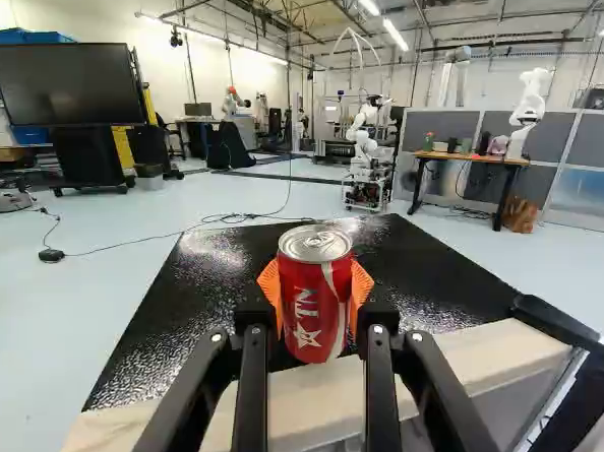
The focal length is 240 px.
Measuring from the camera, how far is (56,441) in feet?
2.592

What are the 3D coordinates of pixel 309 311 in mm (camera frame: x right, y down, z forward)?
(6, 62, 176)

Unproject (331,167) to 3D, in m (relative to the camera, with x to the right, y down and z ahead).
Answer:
(0.729, -1.397, 5.821)

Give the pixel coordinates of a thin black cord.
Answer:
(136,242)

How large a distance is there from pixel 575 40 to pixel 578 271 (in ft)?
24.682

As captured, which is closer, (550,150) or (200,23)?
(550,150)

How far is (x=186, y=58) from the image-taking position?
605.3 centimetres

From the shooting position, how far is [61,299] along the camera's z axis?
1497mm

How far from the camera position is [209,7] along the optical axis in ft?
20.078

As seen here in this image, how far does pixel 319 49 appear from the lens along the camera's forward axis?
764.1 cm

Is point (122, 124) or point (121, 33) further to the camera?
point (121, 33)

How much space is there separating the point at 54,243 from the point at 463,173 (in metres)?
4.372

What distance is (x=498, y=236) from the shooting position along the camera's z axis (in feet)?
7.672

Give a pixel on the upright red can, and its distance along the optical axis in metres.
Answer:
(316, 316), 0.178 metres

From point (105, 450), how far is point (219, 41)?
26.597ft

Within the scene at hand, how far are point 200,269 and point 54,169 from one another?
17.935 ft

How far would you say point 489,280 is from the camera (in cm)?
32.0

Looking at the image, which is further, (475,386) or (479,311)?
(479,311)

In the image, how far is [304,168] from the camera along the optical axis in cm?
566.2
